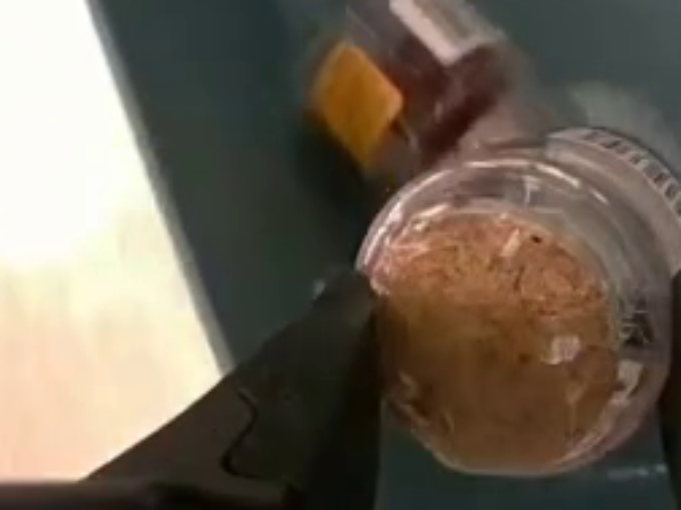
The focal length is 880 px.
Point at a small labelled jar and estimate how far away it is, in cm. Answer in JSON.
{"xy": [525, 252], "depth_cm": 9.3}
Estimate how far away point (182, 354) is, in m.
0.223
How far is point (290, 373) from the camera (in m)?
0.078
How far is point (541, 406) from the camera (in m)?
0.093
